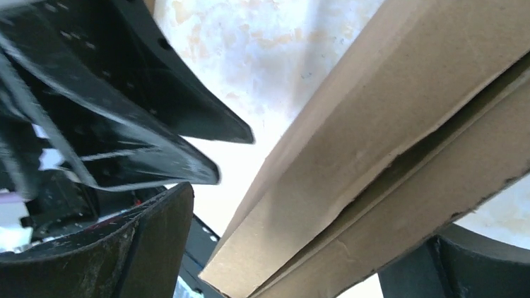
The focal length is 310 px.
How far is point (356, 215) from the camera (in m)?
0.09
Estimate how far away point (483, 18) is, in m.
0.05
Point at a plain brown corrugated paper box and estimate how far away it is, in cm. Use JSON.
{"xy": [520, 123], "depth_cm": 5.9}
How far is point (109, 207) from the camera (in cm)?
43.8
